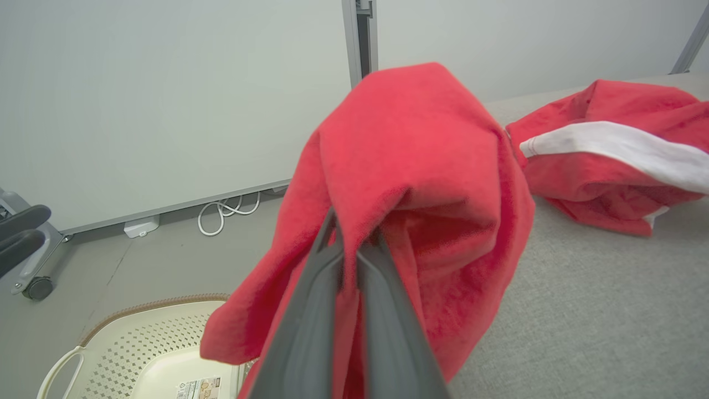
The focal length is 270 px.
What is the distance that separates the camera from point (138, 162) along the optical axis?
0.691m

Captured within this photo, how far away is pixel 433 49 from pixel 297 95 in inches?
14.32

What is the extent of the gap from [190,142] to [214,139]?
59mm

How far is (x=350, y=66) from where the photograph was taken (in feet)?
2.176

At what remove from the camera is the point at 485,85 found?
765 millimetres

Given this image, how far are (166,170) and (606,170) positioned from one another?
2.864 ft

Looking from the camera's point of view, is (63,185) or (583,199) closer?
(583,199)

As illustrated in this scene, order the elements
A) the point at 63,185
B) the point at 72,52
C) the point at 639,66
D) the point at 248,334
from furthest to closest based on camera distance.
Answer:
the point at 639,66 → the point at 63,185 → the point at 72,52 → the point at 248,334

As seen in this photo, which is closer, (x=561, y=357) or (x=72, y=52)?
(x=561, y=357)

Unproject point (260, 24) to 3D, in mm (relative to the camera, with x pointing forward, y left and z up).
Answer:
(568, 196, 371)

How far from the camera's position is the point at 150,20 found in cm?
51.9

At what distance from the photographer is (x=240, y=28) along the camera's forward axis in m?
0.564

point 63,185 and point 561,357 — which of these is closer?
point 561,357

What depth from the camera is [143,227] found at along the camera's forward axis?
0.822 metres

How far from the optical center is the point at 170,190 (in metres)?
0.765

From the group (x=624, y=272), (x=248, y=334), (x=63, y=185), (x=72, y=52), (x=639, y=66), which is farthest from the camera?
(x=639, y=66)

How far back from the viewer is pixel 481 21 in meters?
0.649

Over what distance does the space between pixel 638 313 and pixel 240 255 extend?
75.0cm

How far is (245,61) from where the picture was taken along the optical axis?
0.605 metres

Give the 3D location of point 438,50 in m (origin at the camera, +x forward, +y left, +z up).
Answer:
(0.680, -0.219, 0.376)

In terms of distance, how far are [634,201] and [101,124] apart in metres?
0.934

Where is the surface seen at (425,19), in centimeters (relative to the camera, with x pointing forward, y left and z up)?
(62.6, -17.1, 42.2)
